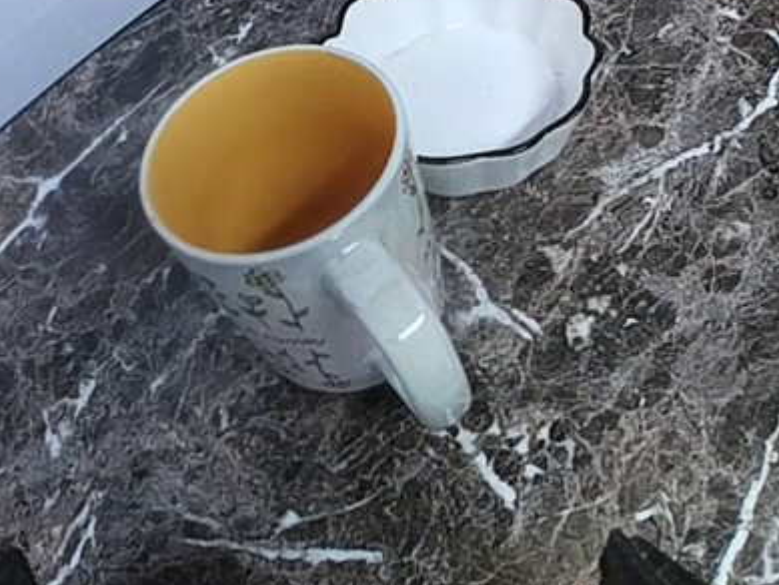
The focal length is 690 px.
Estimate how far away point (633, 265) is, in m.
0.28
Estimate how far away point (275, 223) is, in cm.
27.7
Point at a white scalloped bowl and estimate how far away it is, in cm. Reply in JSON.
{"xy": [489, 55], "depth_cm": 35.2}
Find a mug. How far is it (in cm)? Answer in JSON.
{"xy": [281, 181], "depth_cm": 26.8}
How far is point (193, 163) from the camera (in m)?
0.24
